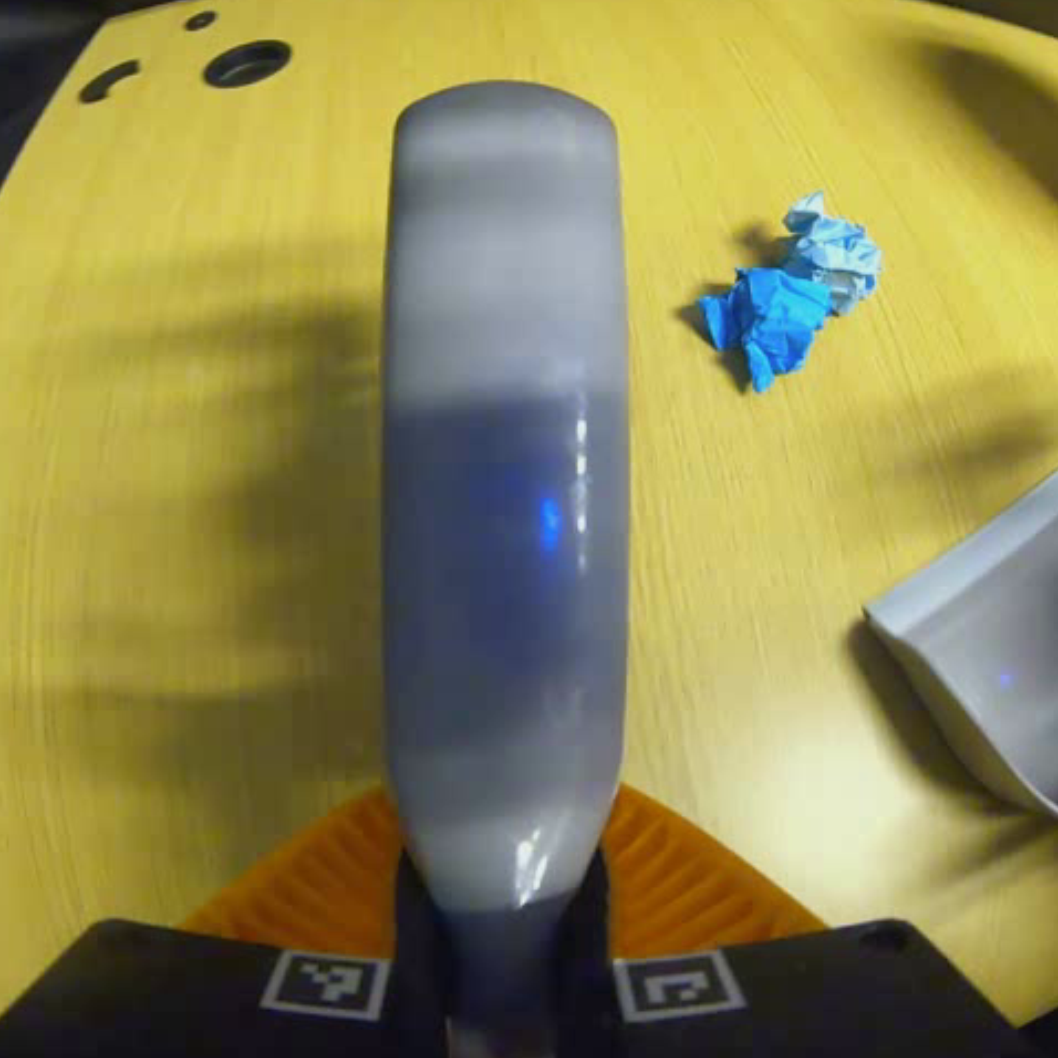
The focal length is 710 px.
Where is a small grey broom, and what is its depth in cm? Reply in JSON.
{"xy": [501, 490], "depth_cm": 10.1}
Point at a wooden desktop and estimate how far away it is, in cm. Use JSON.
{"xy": [151, 534], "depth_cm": 22.9}
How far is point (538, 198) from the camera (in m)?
0.109
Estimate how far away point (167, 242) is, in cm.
28.4
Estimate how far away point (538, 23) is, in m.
0.352
